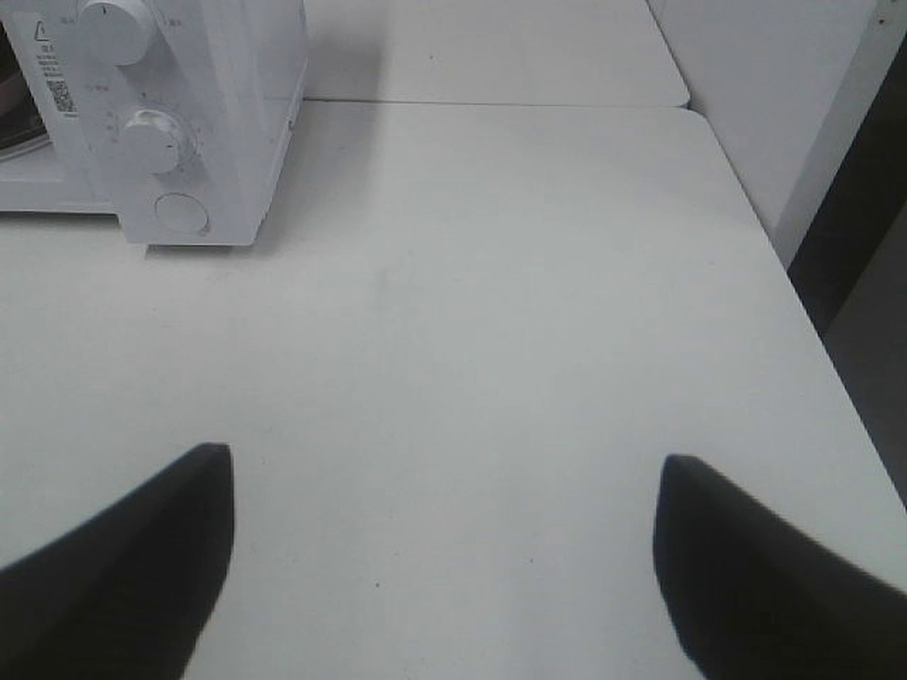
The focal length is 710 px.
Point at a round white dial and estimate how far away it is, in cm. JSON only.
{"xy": [156, 145], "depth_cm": 44.5}
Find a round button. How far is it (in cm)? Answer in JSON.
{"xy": [118, 29], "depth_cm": 39.2}
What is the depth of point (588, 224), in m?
0.57
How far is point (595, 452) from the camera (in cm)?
41.9
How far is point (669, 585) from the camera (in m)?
0.12
